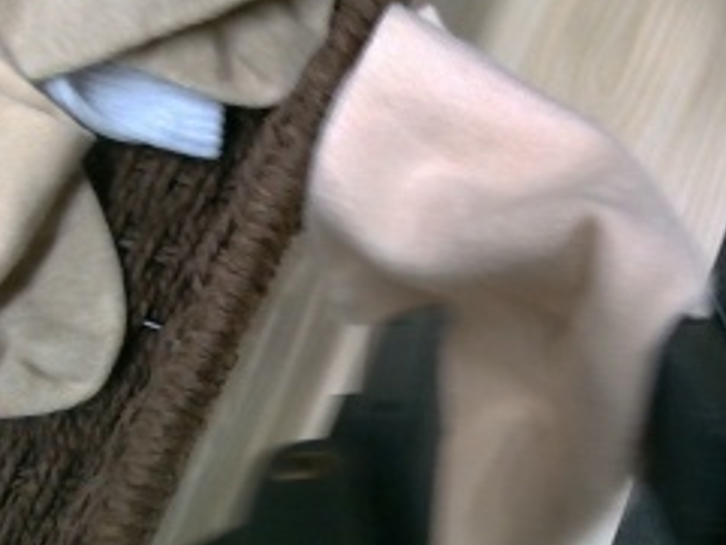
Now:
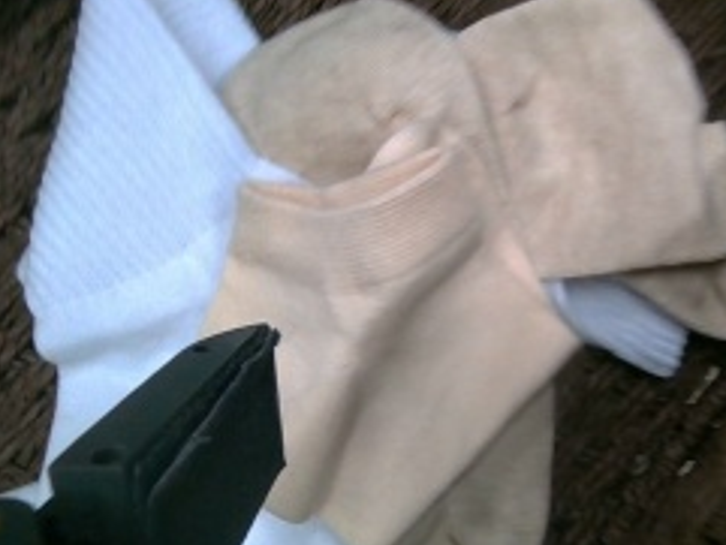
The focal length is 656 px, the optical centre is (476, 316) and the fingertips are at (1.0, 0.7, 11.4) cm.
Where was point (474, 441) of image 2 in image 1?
out of view
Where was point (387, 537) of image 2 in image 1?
out of view
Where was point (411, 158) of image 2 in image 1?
out of view
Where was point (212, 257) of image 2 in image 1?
out of view
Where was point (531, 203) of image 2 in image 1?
out of view
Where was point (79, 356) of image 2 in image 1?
out of view
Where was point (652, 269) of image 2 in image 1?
[147, 45]
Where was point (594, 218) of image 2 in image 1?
[70, 3]
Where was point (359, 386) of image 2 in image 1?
out of view
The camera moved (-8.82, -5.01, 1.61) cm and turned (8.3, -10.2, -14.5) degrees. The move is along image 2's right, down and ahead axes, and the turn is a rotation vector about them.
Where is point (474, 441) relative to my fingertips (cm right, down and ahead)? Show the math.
Match in image 1: out of view, so can't triangulate
Estimated depth ≈ 17.1 cm
Right of the camera = (x - centre x) × depth / focal length = (474 - 476) × 17.1 / 656 = -0.1 cm
Down from the camera = (y - centre y) × depth / focal length = (441 - 316) × 17.1 / 656 = 3.3 cm
Offset = (right, down, depth) - fingertips = (-0.1, 3.3, 17.1) - (1.0, 0.7, 11.4) = (-1.1, 2.6, 5.7) cm
Would closing now pinch that exact spot? no
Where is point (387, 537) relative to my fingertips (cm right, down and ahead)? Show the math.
Match in image 1: out of view, so can't triangulate
Estimated depth ≈ 16.3 cm
Right of the camera = (x - centre x) × depth / focal length = (387 - 476) × 16.3 / 656 = -2.2 cm
Down from the camera = (y - centre y) × depth / focal length = (537 - 316) × 16.3 / 656 = 5.5 cm
Offset = (right, down, depth) - fingertips = (-2.2, 5.5, 16.3) - (1.0, 0.7, 11.4) = (-3.2, 4.8, 4.9) cm
Would closing now pinch that exact spot? no
